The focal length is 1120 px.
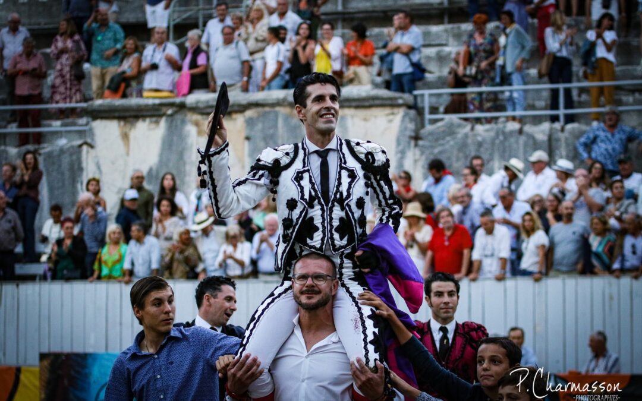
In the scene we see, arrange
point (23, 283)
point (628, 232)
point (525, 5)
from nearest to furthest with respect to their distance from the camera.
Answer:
point (628, 232) < point (23, 283) < point (525, 5)

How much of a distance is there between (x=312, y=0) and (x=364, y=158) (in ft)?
37.2

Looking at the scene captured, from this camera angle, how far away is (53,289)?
1412 centimetres

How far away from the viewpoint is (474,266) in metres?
12.3

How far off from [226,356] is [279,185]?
1.02m

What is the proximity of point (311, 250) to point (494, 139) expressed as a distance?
970cm

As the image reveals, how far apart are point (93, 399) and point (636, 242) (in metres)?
6.14

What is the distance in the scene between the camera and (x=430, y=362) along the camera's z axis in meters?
6.26

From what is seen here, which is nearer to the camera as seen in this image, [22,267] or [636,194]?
[636,194]

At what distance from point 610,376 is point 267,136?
674cm

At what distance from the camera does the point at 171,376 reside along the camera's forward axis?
20.9 feet

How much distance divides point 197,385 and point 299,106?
1.71 meters

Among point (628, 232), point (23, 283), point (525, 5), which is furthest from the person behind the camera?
point (525, 5)

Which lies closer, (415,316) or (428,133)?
(415,316)

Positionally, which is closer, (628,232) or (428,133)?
(628,232)

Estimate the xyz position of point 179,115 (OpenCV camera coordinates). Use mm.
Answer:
(-2122, -1273, 16703)

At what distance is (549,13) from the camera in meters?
16.9

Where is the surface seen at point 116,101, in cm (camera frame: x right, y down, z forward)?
(-312, -152, 1703)

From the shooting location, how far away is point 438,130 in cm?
1580

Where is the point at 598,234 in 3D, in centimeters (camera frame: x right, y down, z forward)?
(305, 37, 1226)

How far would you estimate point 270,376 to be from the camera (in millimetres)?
6160

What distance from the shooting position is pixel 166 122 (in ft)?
55.1

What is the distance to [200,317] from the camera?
312 inches
